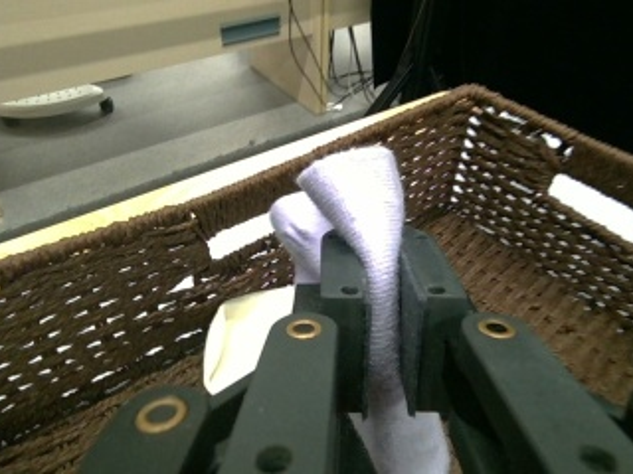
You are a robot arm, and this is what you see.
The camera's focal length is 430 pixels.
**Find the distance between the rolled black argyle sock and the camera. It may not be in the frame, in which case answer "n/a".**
n/a

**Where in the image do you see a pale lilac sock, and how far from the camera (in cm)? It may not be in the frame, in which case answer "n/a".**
(374, 228), 9.7 cm

